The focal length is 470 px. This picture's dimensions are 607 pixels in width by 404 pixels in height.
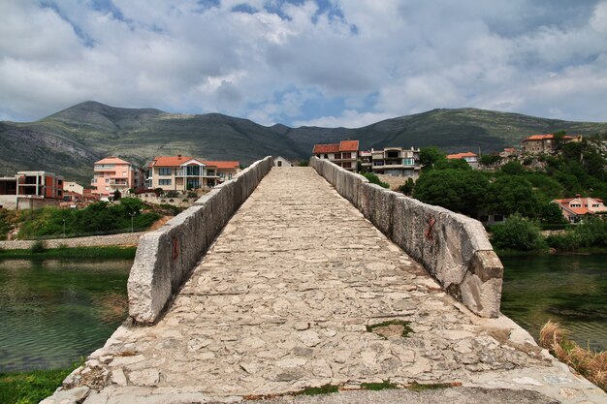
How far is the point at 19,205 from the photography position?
72125 millimetres

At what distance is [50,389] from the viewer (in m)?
5.11

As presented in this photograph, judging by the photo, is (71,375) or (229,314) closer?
(71,375)

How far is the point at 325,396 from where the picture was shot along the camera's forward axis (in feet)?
11.3

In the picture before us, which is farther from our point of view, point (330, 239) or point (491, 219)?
point (491, 219)

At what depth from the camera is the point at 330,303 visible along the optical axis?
5.46 m

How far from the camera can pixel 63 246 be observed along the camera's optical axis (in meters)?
55.8

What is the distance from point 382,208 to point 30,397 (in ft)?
21.1

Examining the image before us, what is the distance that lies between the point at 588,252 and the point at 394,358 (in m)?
56.6

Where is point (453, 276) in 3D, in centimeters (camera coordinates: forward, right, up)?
(562, 180, -90)

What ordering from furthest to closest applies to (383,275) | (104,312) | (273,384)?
(104,312) > (383,275) > (273,384)

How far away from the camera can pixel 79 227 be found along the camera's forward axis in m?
62.3

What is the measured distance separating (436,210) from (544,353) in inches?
102

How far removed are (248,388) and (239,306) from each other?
1.87 metres

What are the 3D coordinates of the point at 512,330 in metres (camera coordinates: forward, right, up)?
(4.60, 2.05, -1.27)

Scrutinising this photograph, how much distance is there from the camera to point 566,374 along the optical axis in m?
3.71

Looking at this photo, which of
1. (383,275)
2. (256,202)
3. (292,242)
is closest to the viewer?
(383,275)

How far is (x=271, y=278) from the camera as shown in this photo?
20.9 feet

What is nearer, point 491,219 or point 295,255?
point 295,255

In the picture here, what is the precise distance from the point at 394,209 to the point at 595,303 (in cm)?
2214

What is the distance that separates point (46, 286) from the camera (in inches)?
1254

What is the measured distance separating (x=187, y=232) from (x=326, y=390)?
385cm

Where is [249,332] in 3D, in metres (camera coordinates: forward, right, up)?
(4.70, -0.54, -1.31)
